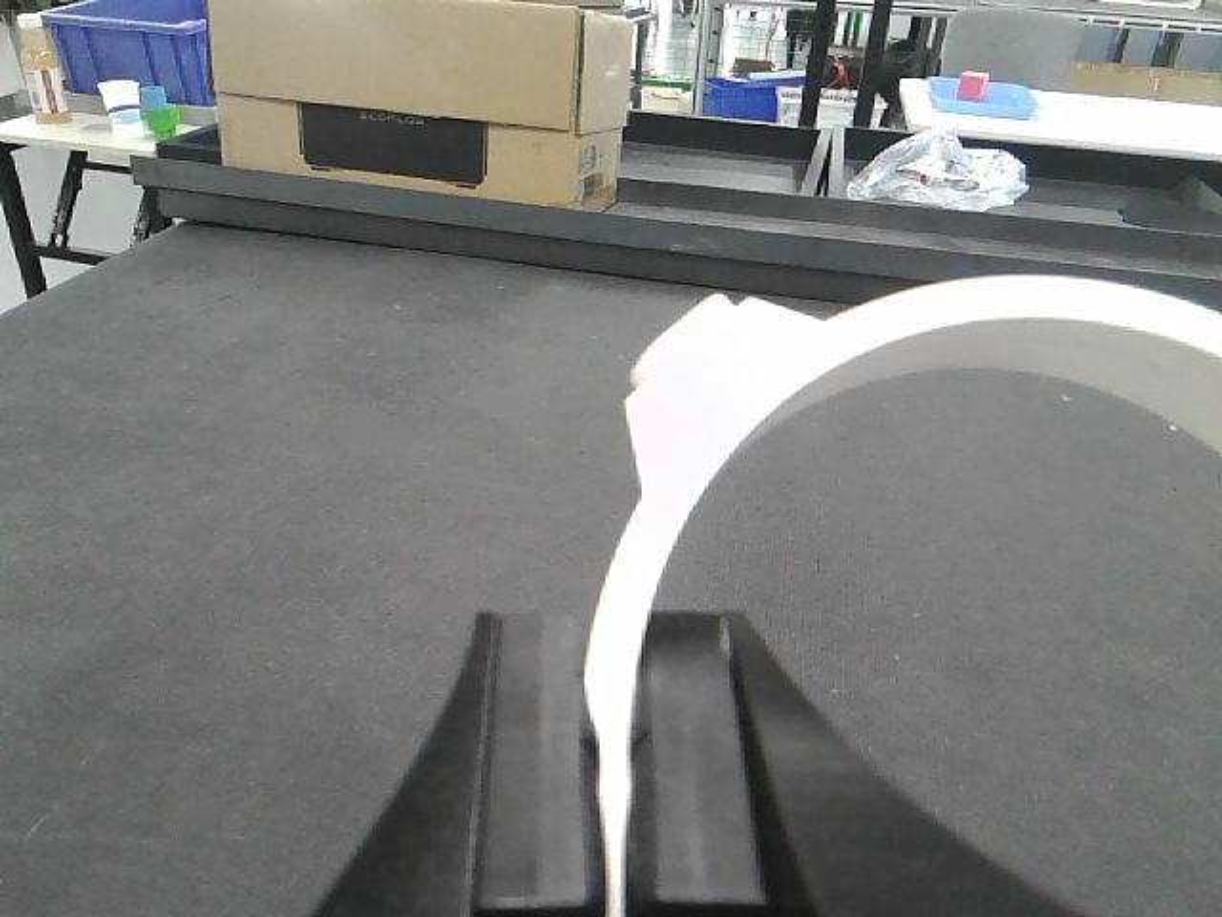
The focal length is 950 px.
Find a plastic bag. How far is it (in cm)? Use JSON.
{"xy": [936, 169], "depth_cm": 170.9}
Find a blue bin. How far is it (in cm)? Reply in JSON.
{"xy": [125, 37], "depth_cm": 179.4}
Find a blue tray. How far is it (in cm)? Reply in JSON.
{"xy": [984, 94], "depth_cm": 229.1}
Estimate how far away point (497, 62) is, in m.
1.085
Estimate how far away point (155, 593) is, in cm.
62.6
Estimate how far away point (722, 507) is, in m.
0.741
